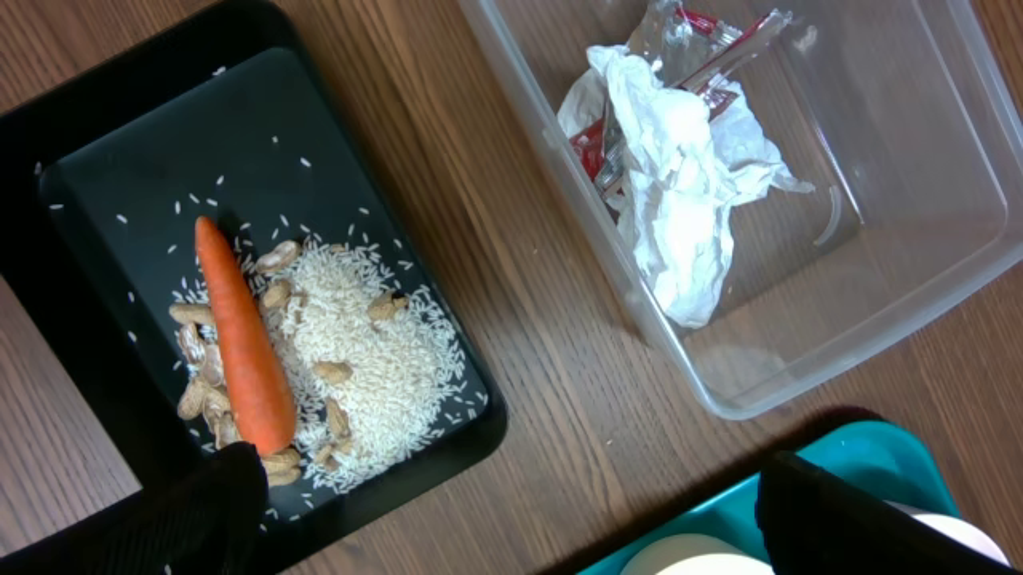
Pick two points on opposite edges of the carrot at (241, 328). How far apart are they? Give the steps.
True size ≈ 13.4 cm
Endpoints: (210, 219), (276, 451)
Apparent size = √((276 − 210)² + (451 − 219)²) = 241 px
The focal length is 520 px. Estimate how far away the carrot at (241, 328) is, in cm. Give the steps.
Distance from the camera = focal length × true size / apparent size = 520 × 13.4 / 241 = 28.9 cm
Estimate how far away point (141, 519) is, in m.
0.065
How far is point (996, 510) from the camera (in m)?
0.348
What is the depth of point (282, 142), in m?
0.297
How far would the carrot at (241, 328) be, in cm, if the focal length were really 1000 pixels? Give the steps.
Distance from the camera = focal length × true size / apparent size = 1000 × 13.4 / 241 = 55.6 cm
